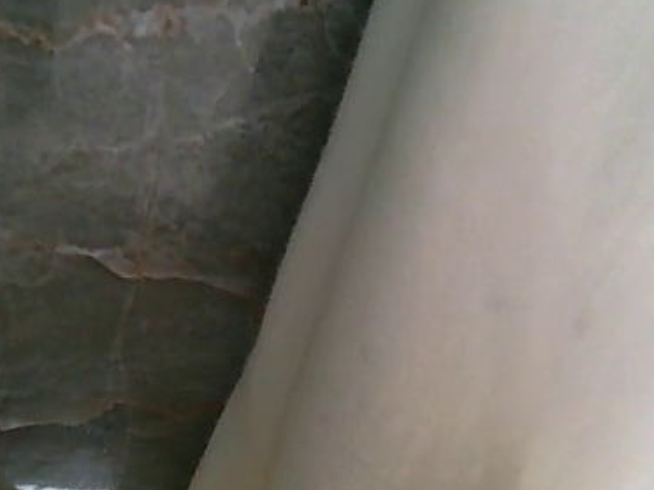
Determine whether pixel (551, 183) is positioned at a distance of less than 6.4 centimeters from the camera. (Y/N) -> N
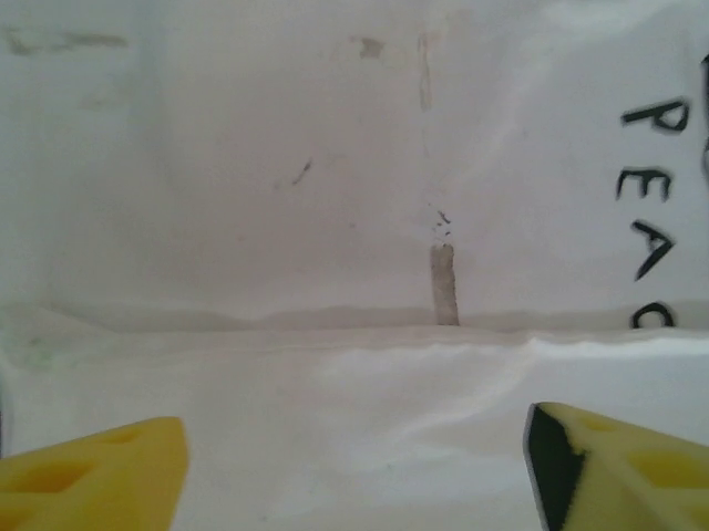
Determine whether pixel (479, 274) is positioned at a distance of less than 10 centimeters from the camera. (Y/N) -> N
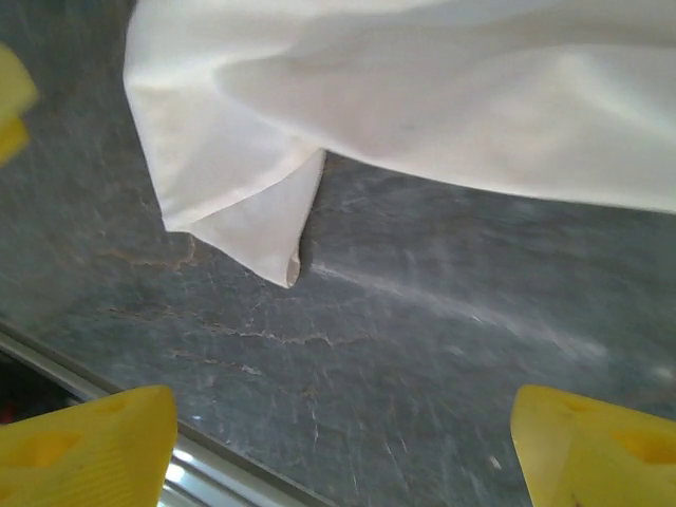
Determine whether pixel (614, 472) is positioned at a distance of less than 20 centimeters from the camera. (Y/N) -> Y
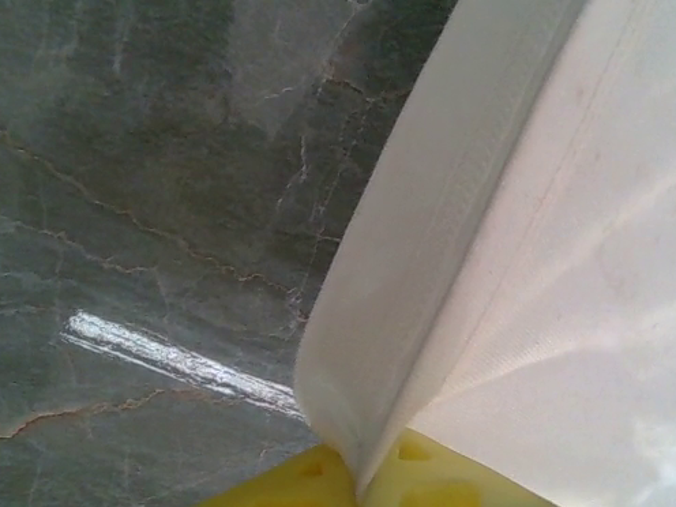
Determine whether pixel (532, 423) is positioned at a distance of less than 40 centimeters from the camera. (Y/N) -> Y
